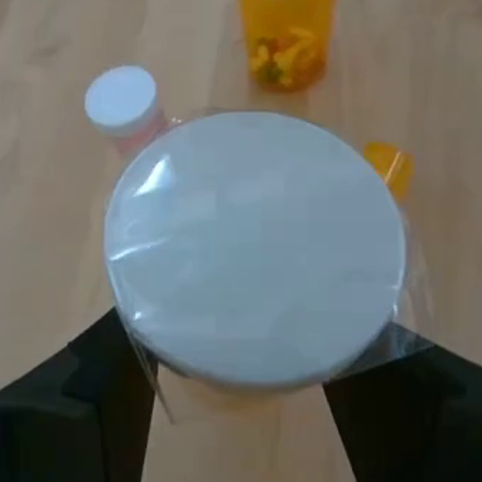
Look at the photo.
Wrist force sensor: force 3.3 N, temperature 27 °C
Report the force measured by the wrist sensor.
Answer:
The wrist sensor measures a force of 3.3 N.
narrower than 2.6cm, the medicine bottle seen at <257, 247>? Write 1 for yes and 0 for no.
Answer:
0
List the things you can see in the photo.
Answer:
white disc in clear plastic, white-capped container, orange see-through container, small orange object, black gripper fingers, wooden surface
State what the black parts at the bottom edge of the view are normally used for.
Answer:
gripping and holding objects
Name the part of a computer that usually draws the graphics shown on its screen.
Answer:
the graphics processor (GPU)
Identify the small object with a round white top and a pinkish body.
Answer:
It looks like a small bottle or jar with a white cap.
